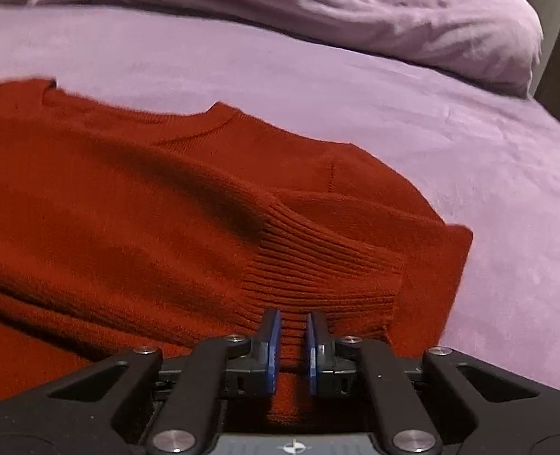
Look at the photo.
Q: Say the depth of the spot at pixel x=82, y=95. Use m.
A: 0.296 m.
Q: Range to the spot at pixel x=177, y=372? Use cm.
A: 8.5 cm.
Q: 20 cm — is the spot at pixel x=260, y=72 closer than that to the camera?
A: Nope.
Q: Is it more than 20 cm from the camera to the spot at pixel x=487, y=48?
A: Yep.
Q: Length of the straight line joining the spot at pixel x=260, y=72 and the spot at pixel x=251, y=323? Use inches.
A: 13.7 in.
